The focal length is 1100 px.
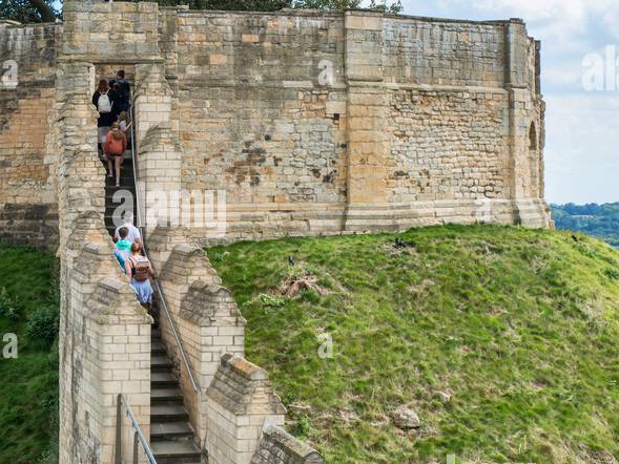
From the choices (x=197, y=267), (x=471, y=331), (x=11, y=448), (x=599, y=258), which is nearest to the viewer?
(x=197, y=267)

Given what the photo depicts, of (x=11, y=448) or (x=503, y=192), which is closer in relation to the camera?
(x=11, y=448)

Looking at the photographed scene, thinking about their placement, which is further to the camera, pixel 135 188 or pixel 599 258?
pixel 599 258

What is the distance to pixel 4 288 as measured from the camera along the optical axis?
923 inches

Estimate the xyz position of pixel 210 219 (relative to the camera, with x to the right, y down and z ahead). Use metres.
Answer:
(-2.21, -0.27, 24.57)

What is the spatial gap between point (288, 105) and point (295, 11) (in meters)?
2.22

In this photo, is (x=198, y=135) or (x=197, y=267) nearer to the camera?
(x=197, y=267)

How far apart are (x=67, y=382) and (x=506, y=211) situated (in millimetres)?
15705

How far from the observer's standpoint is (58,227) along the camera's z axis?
24.6 m

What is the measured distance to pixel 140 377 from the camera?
43.0 ft

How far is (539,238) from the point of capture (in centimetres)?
2771

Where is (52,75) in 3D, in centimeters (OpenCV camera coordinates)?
(-606, -372, 2557)

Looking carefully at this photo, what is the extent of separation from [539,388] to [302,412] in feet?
17.2

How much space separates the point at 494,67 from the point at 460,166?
2677 mm

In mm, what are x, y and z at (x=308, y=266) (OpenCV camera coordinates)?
(-33, 721, 23378)

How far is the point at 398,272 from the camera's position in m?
24.0

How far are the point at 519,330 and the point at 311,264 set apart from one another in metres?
4.49

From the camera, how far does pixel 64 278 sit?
1694 cm

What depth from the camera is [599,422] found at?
2150cm

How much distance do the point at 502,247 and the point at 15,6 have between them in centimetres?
2114

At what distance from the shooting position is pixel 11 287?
23.4m

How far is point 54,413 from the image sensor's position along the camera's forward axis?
63.5ft

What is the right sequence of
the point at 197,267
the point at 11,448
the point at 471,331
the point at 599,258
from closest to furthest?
the point at 197,267 < the point at 11,448 < the point at 471,331 < the point at 599,258
